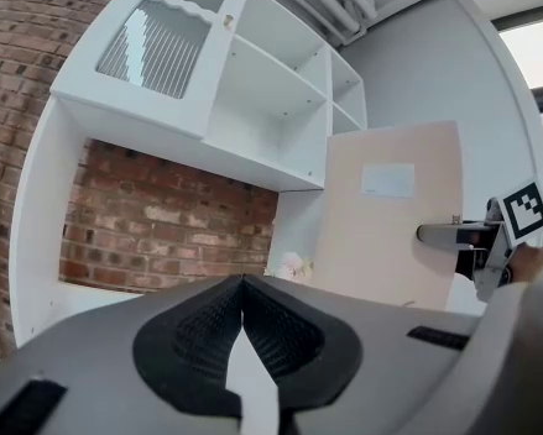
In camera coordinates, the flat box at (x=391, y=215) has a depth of 29.0 cm.
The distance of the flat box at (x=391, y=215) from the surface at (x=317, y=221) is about 30.4 cm.
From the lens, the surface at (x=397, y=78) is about 89.4 cm away.
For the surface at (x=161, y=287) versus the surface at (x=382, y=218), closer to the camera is the surface at (x=382, y=218).
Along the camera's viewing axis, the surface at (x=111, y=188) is 44.2 cm out.
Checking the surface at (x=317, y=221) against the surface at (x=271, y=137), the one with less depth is the surface at (x=317, y=221).
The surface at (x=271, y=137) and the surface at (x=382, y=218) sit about 56.4 cm from each other.
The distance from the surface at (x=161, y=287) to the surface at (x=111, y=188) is 36.9 cm.
